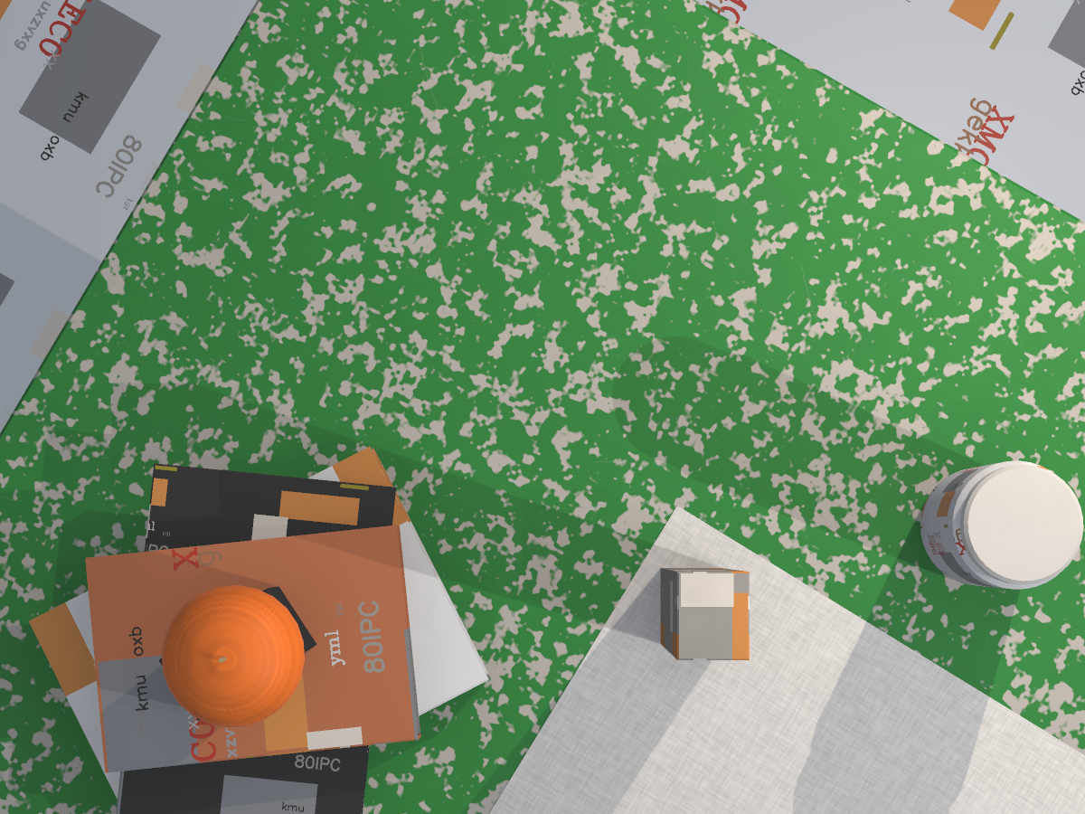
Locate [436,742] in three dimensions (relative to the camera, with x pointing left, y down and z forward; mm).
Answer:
(62, 194, 1346)

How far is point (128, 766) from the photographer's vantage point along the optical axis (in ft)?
4.204

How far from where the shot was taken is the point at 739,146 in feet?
4.481

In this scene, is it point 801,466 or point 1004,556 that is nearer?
point 1004,556

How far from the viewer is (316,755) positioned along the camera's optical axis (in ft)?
4.282

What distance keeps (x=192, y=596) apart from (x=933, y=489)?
0.429 m

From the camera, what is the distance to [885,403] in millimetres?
1356

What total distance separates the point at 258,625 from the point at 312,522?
5.87 inches

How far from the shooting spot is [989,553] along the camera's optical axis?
121.5 cm

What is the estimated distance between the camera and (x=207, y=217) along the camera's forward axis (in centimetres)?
136.5

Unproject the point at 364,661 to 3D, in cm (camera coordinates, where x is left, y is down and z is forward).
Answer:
(9.8, 14.1, 128.4)

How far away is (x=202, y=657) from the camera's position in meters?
1.166

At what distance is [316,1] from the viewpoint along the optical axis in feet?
4.503

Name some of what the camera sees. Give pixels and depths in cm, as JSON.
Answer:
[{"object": "jar", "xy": [1002, 525], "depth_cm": 121.6}]

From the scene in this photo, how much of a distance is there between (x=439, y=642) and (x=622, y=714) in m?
0.117

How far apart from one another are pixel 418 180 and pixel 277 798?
14.42 inches
